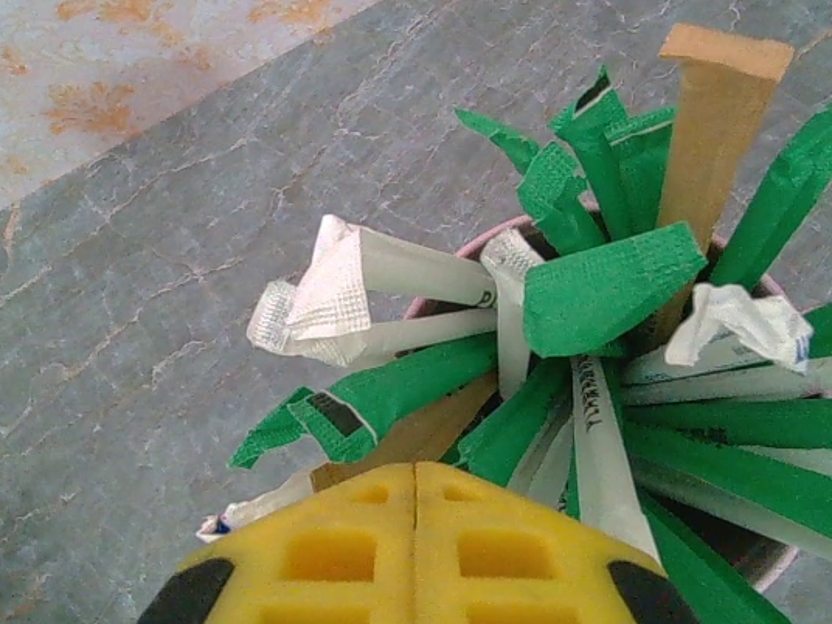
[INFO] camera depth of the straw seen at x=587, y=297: 8.4 centimeters
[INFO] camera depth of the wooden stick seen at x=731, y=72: 7.6 centimeters
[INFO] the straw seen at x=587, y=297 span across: 1.2 centimeters
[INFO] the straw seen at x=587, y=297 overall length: 2.6 centimeters
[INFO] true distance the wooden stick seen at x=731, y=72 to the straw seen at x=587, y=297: 3.4 centimeters
